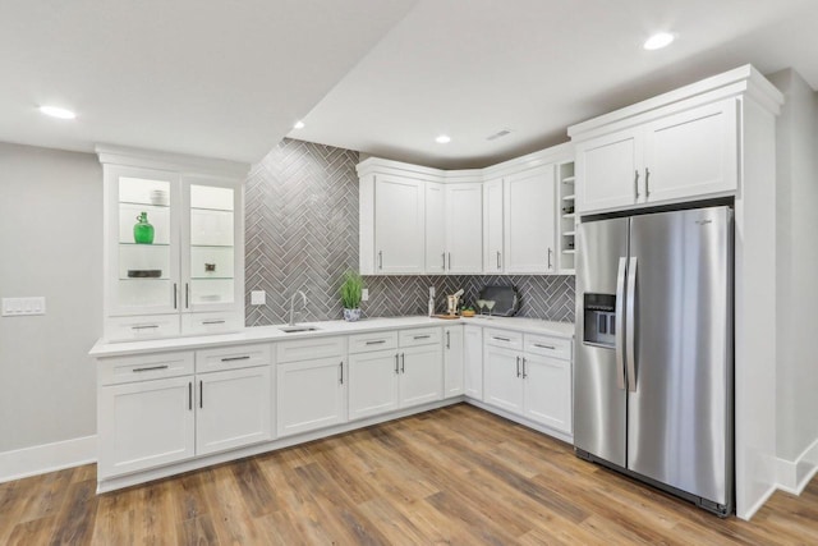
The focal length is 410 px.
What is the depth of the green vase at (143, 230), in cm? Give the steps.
Opposite edges: (143, 211), (143, 244)
True size ≈ 24.3 cm
Size in the image = 244 − 211 = 33 px
Depth = focal length × true size ÷ size in the image = 410 × 24.3 ÷ 33 = 301.9 cm
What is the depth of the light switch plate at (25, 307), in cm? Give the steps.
Opposite edges: (0, 307), (46, 305)
True size ≈ 33.3 cm
Size in the image = √((46 − 0)² + (307 − 305)²) = 46 px
Depth = focal length × true size ÷ size in the image = 410 × 33.3 ÷ 46 = 296.8 cm
